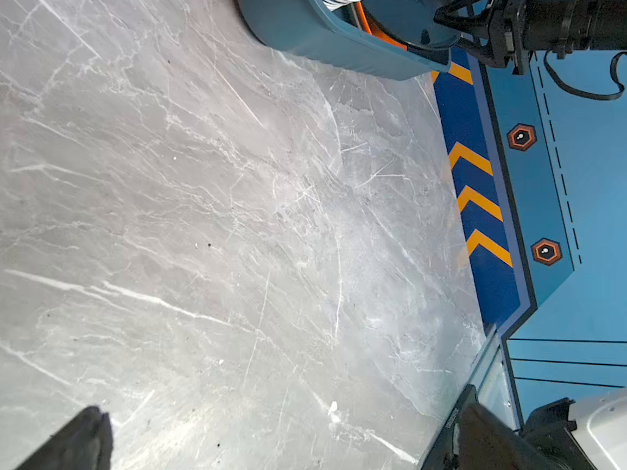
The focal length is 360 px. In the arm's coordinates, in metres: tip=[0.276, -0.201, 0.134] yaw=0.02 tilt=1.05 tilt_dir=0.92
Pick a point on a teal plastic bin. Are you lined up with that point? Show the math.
Teal plastic bin: pixel (295, 26)
Going straight down, the gripper lands at: (89, 385)
Gap right in the image: about 0.097 m
Gap up in the image: about 0.227 m
Image right, in the arm's axes = (cos(yaw), sin(yaw)) = (cos(0.02), sin(0.02)) = (1.000, 0.020)
Image up, in the arm's axes = (-sin(yaw), cos(yaw)) = (-0.020, 1.000)
Move = gap right * image right + gap up * image up = 0.097 * (1.000, 0.020) + 0.227 * (-0.020, 1.000) = (0.092, 0.229) m
Target = tip + move = (0.276, -0.201) + (0.092, 0.229) = (0.368, 0.028) m
Distance to move = sqrt(0.092^2 + 0.229^2) = 0.247 m
Lined up (within 0.02 m)? 0.247 >= 0.02, so no
